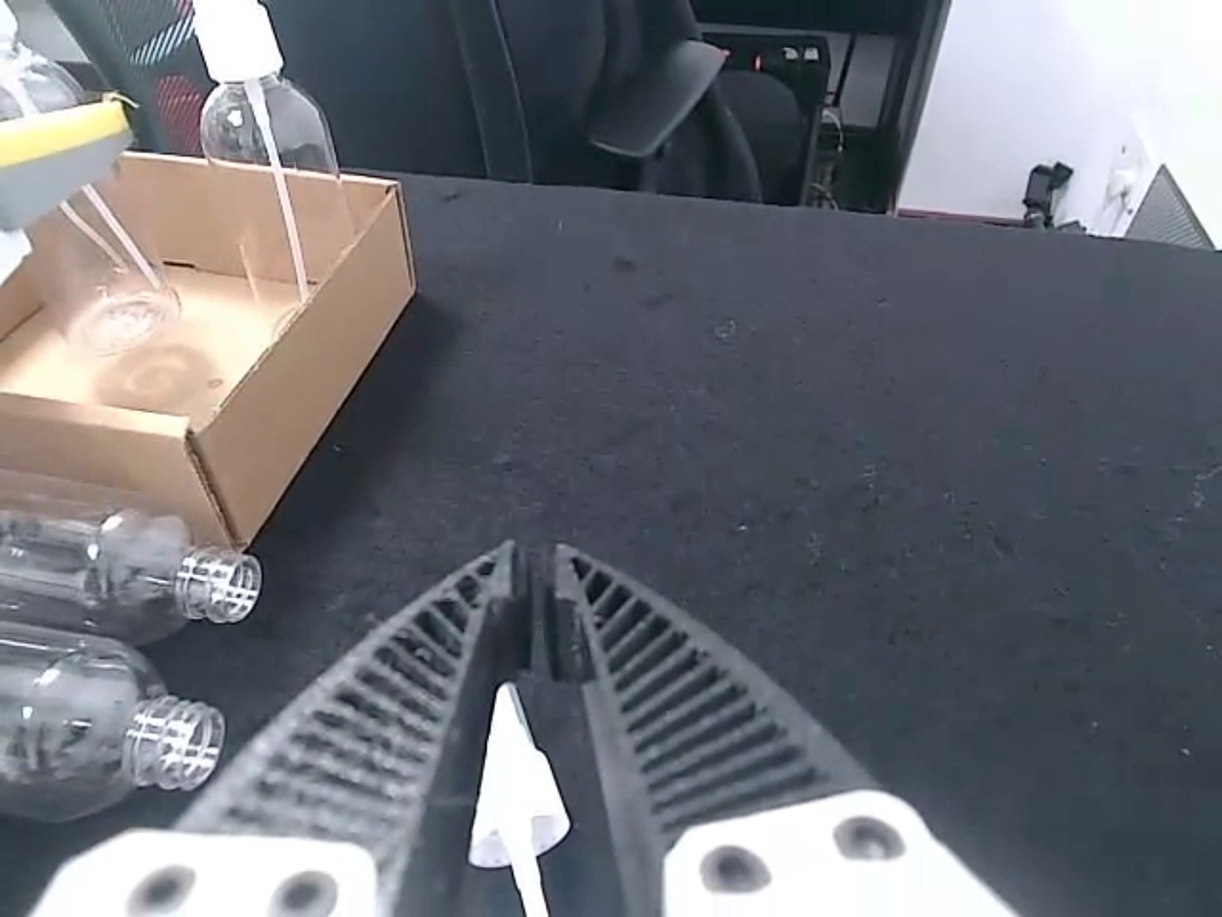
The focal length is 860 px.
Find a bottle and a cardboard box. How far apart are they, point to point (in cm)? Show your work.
Bottle: at (96, 730), depth ~ 19.0 cm
Cardboard box: at (205, 430), depth ~ 22.0 cm
Difference in the image plane ~ 6.7 cm
Depth difference = 22.0 - 19.0 = 3.0 cm
Straight-line distance = sqrt(difference in the image plane**2 + depth difference**2) = sqrt(6.7**2 + 3.0**2) = 7.3 cm
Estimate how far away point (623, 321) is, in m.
0.331
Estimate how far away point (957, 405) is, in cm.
29.6
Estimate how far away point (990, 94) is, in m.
1.528
